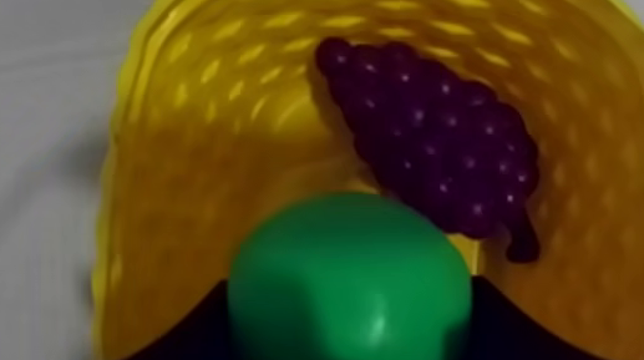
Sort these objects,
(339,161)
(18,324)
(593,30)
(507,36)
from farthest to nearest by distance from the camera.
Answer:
(18,324) → (339,161) → (507,36) → (593,30)

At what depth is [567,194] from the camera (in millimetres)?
194

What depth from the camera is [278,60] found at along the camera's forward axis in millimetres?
232

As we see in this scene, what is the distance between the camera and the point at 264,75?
0.773 ft

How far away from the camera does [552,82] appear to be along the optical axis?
19.2 cm

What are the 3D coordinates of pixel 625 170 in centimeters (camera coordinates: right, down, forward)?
(11.8, -0.4, 16.1)

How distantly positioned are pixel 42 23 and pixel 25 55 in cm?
2.9

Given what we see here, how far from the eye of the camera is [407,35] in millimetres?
218

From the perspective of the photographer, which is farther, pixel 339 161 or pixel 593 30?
pixel 339 161

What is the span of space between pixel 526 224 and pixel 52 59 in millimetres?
337

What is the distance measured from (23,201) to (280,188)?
0.685 feet

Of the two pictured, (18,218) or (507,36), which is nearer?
(507,36)

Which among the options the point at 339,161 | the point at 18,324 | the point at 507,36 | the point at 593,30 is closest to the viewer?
the point at 593,30

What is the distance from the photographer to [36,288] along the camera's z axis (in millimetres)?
300

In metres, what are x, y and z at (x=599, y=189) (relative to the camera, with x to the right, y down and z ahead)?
(0.114, 0.004, 0.175)

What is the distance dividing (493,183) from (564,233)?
1.59 inches

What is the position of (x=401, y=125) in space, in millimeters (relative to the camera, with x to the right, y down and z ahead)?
(37, -25, 221)

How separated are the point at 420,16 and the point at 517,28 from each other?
1.79 inches

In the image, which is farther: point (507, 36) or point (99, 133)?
point (99, 133)

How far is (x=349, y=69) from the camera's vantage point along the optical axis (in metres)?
0.23

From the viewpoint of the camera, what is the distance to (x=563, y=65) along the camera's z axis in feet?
0.60

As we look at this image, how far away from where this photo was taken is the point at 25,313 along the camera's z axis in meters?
0.30

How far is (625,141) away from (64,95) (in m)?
0.34
